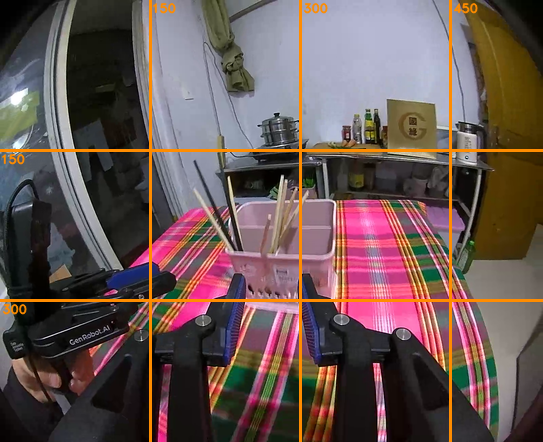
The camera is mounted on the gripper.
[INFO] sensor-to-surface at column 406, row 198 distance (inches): 49.0
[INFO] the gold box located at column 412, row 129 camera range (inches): 32.0
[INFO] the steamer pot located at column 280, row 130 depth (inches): 50.0
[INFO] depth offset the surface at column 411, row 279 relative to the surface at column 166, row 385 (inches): 3.5
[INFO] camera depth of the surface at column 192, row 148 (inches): 47.1
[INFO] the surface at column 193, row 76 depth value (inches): 41.8
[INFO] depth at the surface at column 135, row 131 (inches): 90.6
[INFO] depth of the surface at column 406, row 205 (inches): 20.2
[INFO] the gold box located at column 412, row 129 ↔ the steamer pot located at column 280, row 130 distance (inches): 32.5
